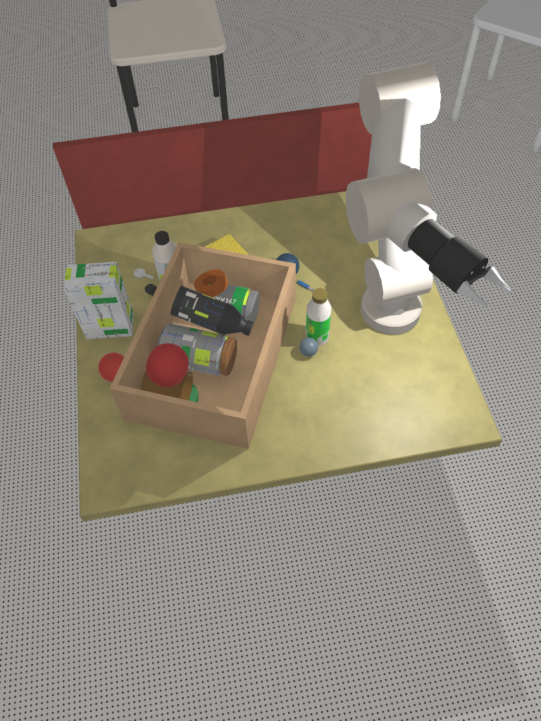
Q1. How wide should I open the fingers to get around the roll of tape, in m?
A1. 0.07

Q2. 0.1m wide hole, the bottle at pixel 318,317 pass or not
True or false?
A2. true

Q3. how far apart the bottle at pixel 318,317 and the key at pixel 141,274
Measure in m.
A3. 0.46

